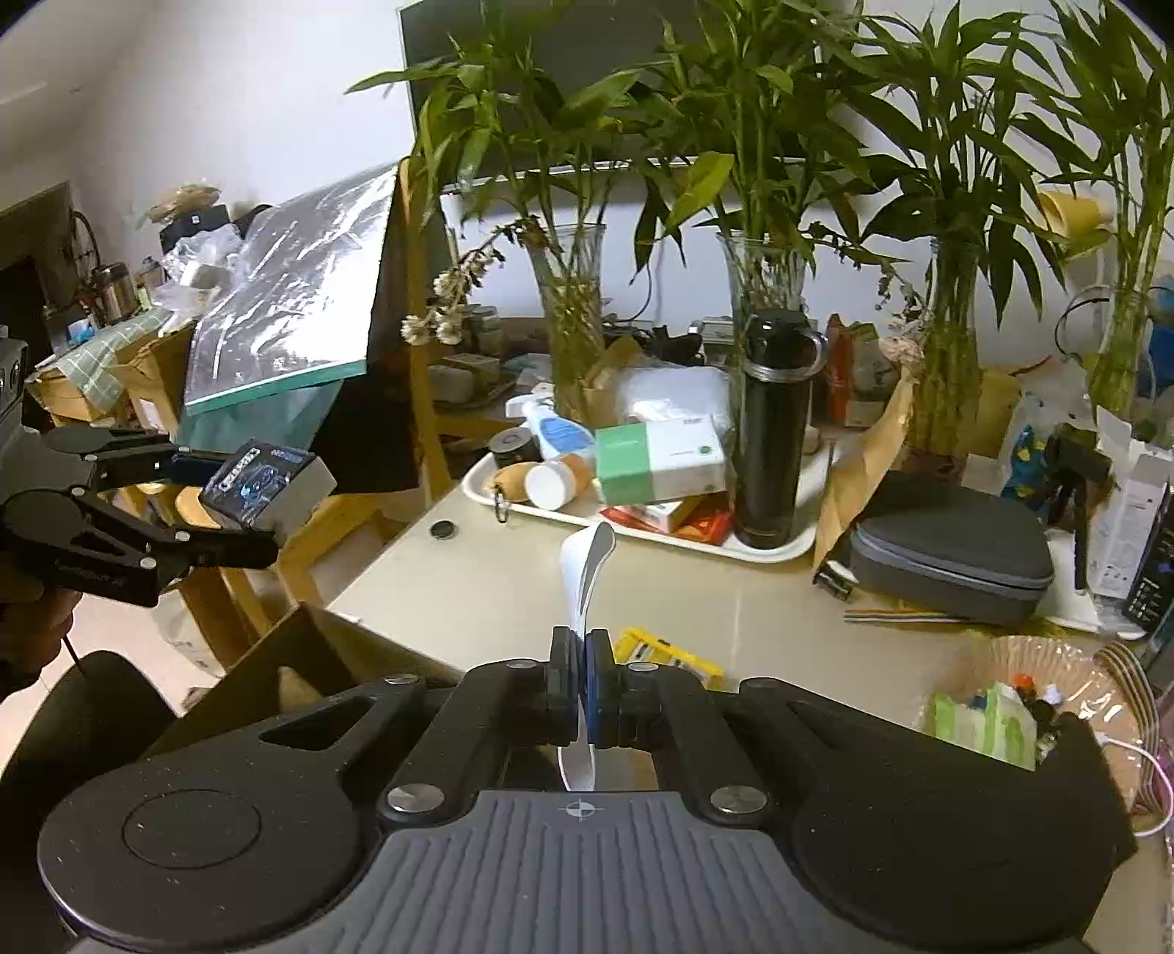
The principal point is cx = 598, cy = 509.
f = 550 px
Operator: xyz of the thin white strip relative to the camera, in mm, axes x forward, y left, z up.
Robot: (151, -1, -14)
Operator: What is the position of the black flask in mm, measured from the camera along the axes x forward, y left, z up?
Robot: (471, -173, 69)
